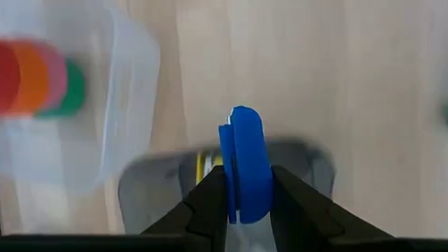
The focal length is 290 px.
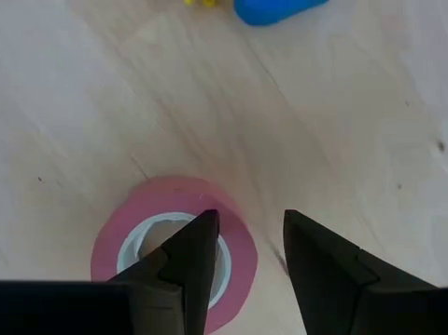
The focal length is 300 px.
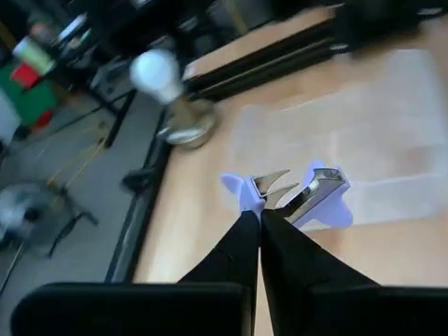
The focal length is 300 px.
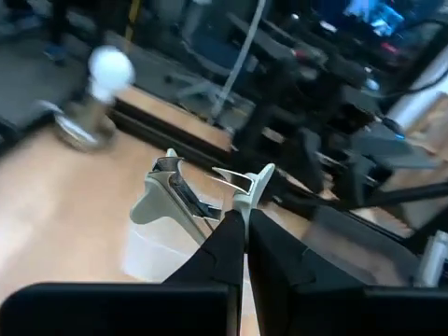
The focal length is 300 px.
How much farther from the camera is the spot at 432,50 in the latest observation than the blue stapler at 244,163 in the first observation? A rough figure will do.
259 cm.
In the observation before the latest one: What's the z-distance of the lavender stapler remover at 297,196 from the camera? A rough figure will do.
13 cm.
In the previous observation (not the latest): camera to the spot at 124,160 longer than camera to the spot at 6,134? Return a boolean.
False
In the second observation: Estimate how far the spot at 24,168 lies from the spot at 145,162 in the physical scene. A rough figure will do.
5 cm.
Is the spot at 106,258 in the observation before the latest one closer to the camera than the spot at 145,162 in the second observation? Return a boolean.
False
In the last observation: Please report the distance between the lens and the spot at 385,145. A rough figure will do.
39 cm.
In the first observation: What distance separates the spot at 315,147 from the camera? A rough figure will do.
24 cm.
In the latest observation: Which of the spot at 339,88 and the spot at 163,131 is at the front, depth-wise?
The spot at 339,88.
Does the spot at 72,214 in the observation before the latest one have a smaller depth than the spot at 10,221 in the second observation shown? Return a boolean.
False
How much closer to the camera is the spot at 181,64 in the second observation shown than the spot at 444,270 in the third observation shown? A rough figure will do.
13 cm.
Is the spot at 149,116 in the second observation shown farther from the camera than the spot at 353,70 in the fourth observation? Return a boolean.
False
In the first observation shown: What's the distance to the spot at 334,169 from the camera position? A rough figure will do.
24 cm.
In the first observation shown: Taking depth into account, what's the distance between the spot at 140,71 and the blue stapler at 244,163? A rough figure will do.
20 cm.
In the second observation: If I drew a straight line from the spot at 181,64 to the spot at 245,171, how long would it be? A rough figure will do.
5 cm.
